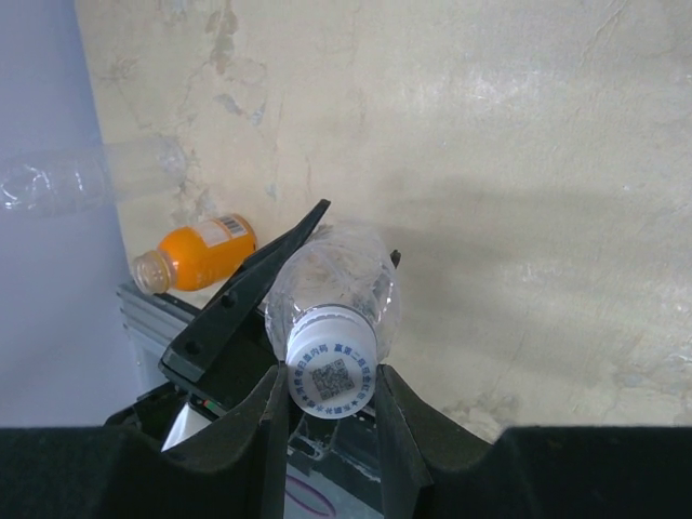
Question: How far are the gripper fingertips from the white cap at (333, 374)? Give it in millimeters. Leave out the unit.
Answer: 2

